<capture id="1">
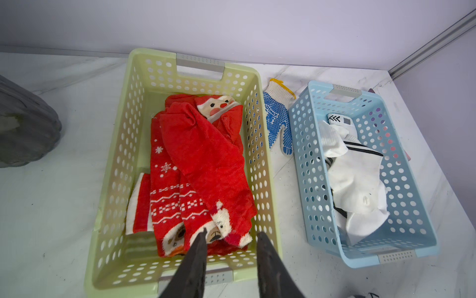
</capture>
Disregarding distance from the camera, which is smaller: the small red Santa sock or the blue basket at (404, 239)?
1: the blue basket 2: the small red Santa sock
2
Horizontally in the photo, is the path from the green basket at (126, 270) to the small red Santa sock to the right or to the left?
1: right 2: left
1
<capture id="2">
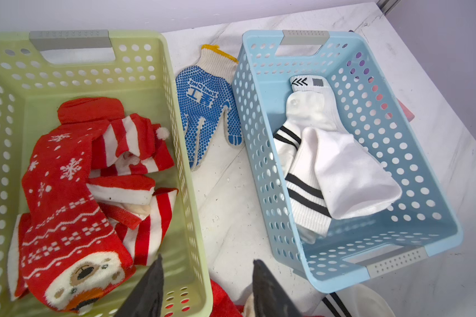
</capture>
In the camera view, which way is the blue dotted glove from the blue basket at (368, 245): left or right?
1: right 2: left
2
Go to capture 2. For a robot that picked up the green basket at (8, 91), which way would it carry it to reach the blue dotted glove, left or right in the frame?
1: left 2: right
2
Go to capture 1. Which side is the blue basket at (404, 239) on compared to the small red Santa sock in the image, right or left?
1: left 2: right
2
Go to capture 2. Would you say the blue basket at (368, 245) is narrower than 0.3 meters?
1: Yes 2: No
1
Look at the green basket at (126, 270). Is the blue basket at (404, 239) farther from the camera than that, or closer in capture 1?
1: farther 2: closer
1
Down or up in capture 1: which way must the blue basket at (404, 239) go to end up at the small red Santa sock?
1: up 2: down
1
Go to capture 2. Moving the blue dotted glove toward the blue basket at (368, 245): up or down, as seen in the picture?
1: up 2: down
2
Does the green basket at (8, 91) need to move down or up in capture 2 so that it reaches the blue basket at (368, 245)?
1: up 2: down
2
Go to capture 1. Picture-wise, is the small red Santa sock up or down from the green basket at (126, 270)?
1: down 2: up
2
